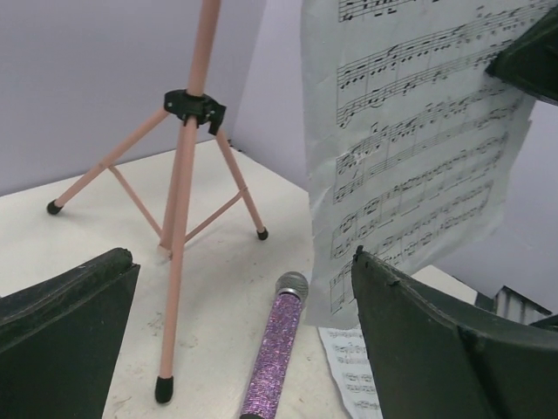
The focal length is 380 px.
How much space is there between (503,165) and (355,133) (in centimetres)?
18.4

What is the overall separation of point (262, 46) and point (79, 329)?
928mm

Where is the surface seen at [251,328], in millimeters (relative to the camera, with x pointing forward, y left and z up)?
(520, 39, -165)

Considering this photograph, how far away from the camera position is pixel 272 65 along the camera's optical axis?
925mm

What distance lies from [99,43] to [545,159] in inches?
31.39

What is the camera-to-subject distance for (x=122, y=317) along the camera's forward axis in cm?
13.0

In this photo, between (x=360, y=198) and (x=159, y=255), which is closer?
(x=360, y=198)

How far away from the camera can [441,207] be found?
0.284 meters

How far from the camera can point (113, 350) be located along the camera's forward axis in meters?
0.122

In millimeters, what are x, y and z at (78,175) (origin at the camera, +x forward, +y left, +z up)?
(692, 381, 65)

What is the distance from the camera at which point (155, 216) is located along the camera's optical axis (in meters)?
0.658

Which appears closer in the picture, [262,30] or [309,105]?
[309,105]

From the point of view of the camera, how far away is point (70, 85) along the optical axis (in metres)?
0.590

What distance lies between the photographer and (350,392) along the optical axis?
0.481 metres

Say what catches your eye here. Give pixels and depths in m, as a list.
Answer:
- held page (410, 131): 0.215 m

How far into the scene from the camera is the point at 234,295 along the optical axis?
562mm

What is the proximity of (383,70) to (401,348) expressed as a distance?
0.420 ft

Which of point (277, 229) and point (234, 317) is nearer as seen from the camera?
point (234, 317)
